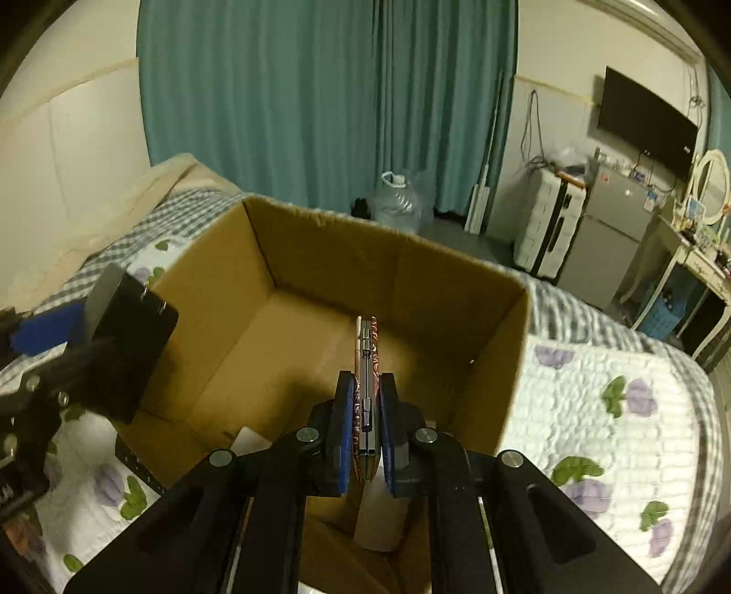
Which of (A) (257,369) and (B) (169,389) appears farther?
(A) (257,369)

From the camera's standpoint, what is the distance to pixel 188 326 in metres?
0.189

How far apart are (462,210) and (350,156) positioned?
2.962 feet

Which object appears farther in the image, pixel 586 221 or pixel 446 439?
pixel 586 221

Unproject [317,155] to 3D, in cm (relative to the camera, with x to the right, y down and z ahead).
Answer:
(-27.2, -86.7, 142.8)

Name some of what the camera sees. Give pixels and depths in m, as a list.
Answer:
- case (365, 389): 0.110 m

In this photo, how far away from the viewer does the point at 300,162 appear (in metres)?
1.340

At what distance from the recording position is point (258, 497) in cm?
5.3

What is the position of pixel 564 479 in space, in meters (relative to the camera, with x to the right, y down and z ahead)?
(0.156, 0.136, 0.149)

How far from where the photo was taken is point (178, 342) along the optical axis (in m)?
0.183

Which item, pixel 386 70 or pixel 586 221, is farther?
pixel 386 70

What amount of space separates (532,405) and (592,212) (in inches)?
56.06

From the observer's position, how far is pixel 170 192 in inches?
20.03

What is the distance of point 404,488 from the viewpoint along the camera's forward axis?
0.218 feet

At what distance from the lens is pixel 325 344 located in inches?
9.79

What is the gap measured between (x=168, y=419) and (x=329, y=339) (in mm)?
168

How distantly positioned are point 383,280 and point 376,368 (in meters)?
0.100

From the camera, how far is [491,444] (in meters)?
0.107
